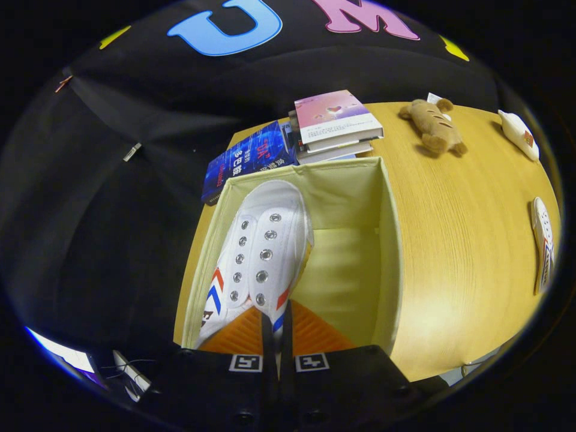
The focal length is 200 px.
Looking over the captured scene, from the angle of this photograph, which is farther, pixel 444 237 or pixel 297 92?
pixel 297 92

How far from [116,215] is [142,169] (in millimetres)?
258

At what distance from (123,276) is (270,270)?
765 mm

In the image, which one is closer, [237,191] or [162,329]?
[237,191]

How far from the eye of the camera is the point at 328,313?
26.5cm

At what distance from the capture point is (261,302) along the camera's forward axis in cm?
12.0

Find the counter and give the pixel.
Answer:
[459,239]

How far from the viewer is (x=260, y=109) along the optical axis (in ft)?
2.02

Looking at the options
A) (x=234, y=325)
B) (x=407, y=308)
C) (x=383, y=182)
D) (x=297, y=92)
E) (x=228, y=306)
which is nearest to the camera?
(x=234, y=325)

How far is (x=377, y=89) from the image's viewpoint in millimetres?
479

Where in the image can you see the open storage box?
[384,252]

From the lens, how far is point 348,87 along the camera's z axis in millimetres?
495

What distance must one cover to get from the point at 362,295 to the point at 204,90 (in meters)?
0.81

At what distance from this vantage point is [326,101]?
422 millimetres

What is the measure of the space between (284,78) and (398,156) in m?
0.45

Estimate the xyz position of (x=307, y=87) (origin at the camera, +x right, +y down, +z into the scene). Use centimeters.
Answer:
(7.1, -48.8, 51.9)

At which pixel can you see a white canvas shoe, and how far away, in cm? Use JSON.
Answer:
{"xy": [258, 252], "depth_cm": 14.3}

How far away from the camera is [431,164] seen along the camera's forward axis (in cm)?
32.6

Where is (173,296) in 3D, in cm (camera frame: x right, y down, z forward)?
(-50.8, 40.8, 69.7)

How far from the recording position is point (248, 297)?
0.413 feet
